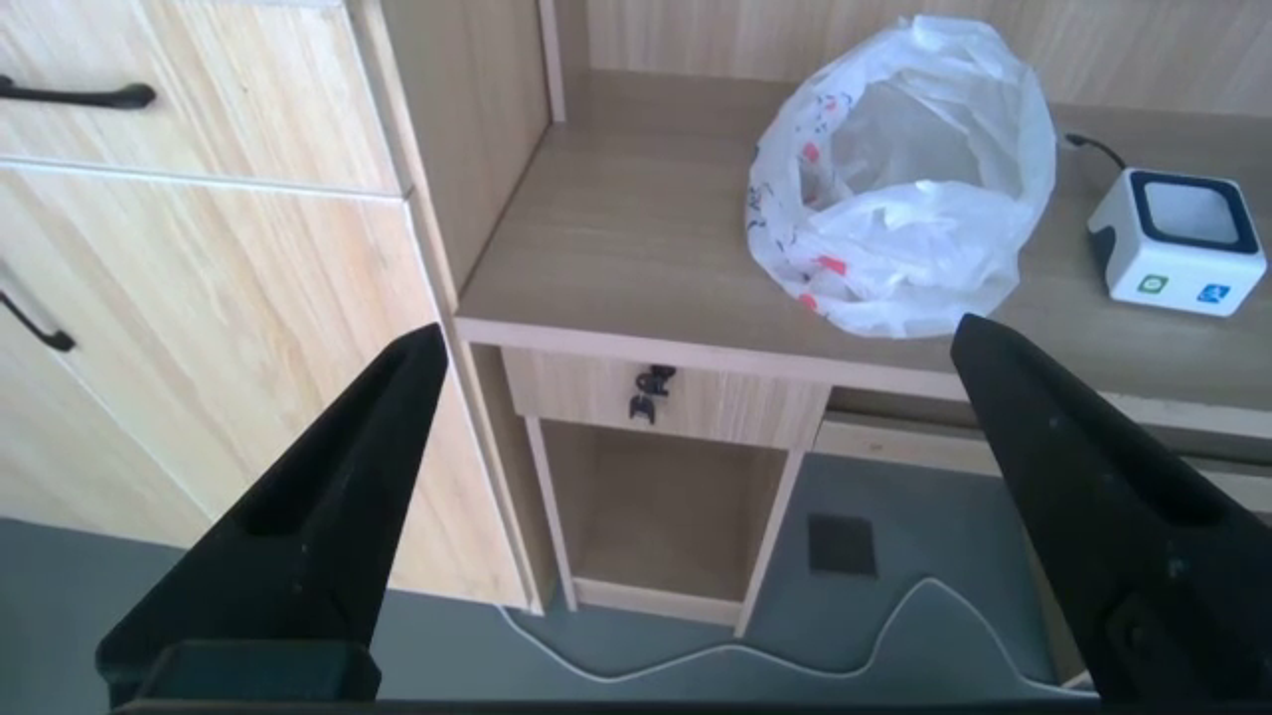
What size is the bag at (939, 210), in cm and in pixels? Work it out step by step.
Real span ≈ 26.3 cm
Edges: (808, 79), (1015, 286)
Span in the image = √((1015 - 808)² + (286 - 79)²) = 293 px
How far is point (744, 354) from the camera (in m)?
0.520
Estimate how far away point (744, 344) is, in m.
0.522
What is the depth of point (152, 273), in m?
0.548
